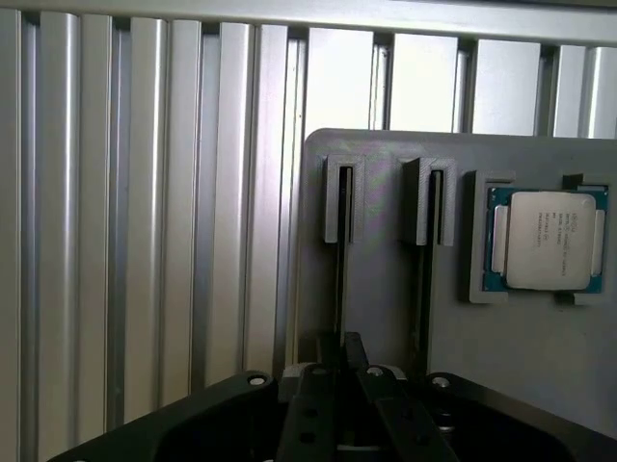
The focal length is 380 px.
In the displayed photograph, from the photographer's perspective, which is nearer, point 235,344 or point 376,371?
point 376,371

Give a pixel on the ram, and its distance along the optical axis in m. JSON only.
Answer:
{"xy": [339, 288], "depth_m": 0.165}

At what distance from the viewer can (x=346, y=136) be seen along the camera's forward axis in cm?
17.0

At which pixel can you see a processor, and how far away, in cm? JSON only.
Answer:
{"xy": [546, 241], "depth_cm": 16.0}

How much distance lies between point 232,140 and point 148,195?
47mm

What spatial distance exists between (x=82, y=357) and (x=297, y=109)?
0.508ft

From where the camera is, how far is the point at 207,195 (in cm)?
17.7

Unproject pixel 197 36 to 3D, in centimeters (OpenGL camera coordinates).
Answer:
(-5.1, 9.1, -17.2)

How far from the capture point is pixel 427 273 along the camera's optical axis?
0.16m

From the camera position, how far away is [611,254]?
16.5 centimetres

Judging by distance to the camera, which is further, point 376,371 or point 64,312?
point 64,312

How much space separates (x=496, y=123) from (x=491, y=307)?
8.6 centimetres

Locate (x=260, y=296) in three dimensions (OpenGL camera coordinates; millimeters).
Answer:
(-22, -29, -179)

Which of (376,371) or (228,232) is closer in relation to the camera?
(376,371)

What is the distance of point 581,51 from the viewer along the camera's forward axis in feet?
0.59

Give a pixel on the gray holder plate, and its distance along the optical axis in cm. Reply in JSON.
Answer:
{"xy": [521, 366], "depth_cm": 17.7}

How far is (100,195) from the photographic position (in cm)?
17.5

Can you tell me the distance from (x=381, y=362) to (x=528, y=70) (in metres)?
0.15

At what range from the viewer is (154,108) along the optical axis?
174mm

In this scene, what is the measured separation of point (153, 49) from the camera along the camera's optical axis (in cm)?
17.2
